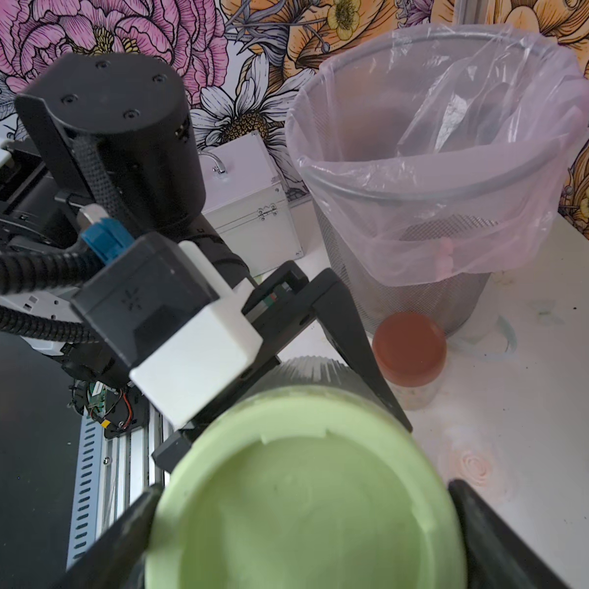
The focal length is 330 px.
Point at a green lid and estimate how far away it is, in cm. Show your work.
Position in the image: (306, 497)
Edges: (168, 486), (444, 486)
Size in the image = 444 - 168 = 276 px
Real size ≈ 6.4 cm
Depth = focal length × real size / size in the image = 330 × 6.4 / 276 = 7.7 cm
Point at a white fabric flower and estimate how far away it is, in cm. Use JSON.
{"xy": [227, 117], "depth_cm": 59.9}
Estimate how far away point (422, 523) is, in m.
0.076
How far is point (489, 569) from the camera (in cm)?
7.0
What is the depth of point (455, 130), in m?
0.374
